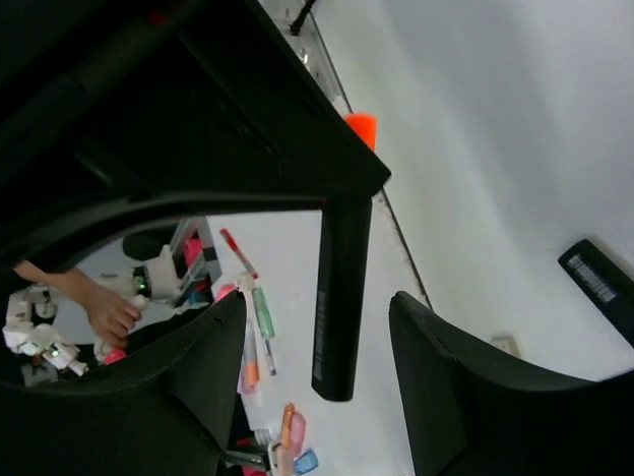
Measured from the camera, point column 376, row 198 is 40.8 centimeters away.
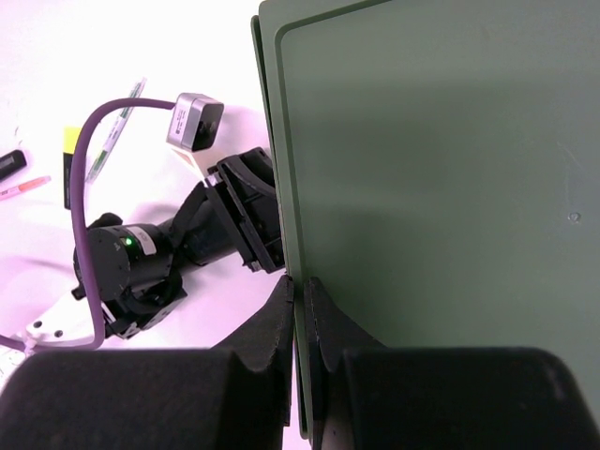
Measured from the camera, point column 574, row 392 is 3.2 centimeters away.
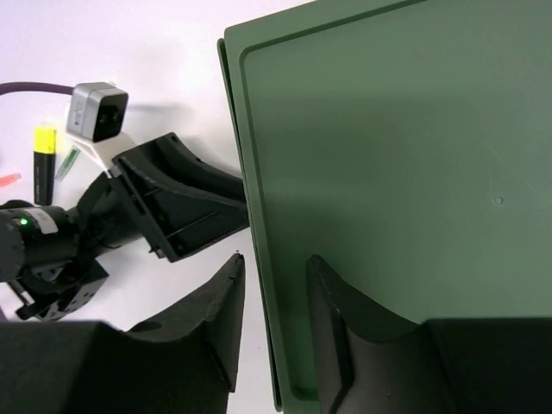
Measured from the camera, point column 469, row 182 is 12.5 centimeters away.
